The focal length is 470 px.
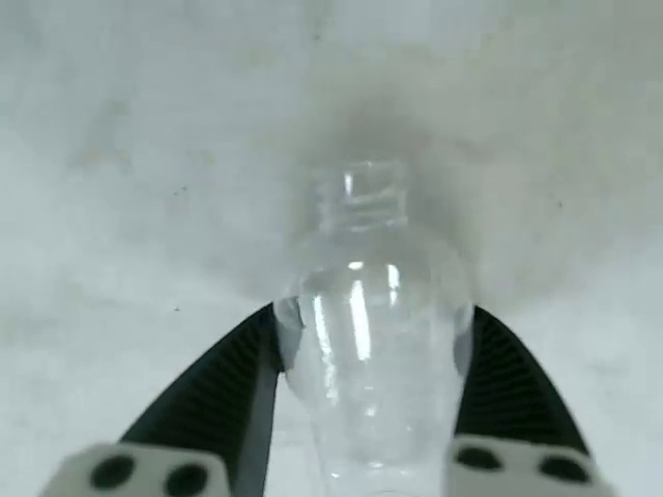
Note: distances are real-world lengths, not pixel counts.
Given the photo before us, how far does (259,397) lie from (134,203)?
6.1cm

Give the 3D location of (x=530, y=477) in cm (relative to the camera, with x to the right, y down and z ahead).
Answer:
(2.9, 3.5, 7.1)

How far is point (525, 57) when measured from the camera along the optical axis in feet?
0.342

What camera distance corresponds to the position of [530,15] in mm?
101

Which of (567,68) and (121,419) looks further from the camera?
(121,419)

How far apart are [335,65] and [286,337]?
2.78 inches

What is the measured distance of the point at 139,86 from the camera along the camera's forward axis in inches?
4.28

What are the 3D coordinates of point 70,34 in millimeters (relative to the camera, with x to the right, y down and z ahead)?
(-60, -48, 104)

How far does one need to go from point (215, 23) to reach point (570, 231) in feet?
0.331

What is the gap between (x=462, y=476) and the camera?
71 mm

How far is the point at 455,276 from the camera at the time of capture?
12.7 cm

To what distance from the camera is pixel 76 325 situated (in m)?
0.136

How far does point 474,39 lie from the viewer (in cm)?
10.2

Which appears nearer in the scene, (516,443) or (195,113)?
(516,443)

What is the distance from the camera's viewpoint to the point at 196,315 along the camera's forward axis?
0.439 ft

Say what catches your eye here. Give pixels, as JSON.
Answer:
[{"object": "clear bottle", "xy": [373, 362]}]

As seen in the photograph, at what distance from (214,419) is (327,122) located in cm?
6.9

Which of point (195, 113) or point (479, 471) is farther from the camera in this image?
point (195, 113)
